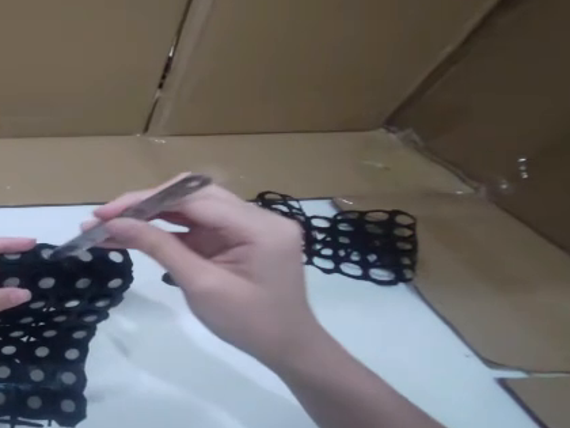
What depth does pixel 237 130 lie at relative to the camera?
0.664 m

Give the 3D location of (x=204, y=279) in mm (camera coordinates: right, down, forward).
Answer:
(-27, 35, 186)

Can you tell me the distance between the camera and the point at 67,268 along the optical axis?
25.0cm

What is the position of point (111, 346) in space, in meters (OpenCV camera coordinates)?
(-0.115, 0.139, 0.329)

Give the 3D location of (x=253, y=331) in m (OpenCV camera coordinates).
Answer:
(-0.010, 0.061, 0.192)

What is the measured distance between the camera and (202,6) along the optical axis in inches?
19.22

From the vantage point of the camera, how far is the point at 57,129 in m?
0.528

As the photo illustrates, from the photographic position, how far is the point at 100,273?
268 millimetres

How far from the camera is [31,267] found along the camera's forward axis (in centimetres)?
22.5

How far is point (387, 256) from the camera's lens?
0.539 m

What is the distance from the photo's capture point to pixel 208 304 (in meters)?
0.189

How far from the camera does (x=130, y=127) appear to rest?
584 mm
